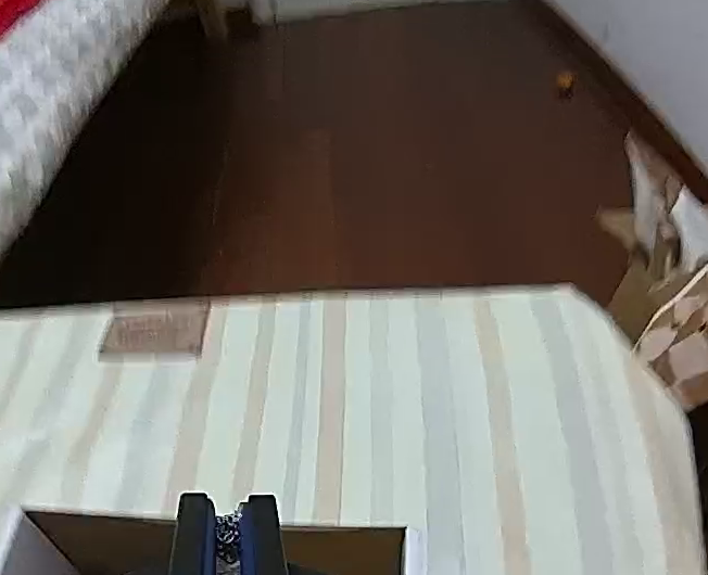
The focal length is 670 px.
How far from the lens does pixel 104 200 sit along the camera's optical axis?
4.765 ft

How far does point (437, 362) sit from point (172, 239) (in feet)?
3.317

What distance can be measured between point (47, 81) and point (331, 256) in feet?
1.930

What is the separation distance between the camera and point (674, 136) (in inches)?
51.36

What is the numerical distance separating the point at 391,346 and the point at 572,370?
0.114m

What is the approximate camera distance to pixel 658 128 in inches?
53.99

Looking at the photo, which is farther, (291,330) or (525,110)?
(525,110)

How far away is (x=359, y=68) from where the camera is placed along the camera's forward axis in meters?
1.837

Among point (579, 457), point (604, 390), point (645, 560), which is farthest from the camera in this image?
point (604, 390)

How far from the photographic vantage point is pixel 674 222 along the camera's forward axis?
84.1cm

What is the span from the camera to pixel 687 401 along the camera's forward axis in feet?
1.967

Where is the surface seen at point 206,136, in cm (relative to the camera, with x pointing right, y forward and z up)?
(-36.0, 163.3, 38.5)

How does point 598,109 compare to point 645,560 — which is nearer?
point 645,560

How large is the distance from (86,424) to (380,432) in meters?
0.184

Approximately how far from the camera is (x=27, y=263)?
130.5 cm

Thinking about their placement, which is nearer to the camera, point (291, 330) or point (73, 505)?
point (73, 505)

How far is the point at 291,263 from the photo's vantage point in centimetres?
122.1

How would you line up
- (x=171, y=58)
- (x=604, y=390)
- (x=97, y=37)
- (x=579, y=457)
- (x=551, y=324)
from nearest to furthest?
(x=579, y=457) → (x=604, y=390) → (x=551, y=324) → (x=97, y=37) → (x=171, y=58)

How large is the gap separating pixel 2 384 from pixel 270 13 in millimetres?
2120

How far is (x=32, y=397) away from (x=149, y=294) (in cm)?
79.9

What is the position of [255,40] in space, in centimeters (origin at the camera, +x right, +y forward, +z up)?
(-30.1, 211.7, 82.8)

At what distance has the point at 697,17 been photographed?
3.555ft

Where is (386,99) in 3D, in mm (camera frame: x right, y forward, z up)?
(93, 1677, 481)
